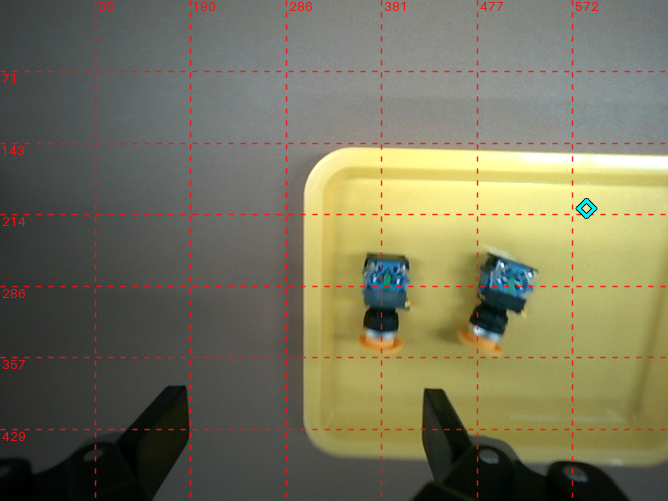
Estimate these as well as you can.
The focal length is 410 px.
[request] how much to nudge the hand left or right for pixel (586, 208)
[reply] Right: 21.9 cm
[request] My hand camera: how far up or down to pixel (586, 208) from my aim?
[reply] Up: 7.5 cm
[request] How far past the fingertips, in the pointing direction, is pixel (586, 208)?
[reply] Roughly 17.5 cm
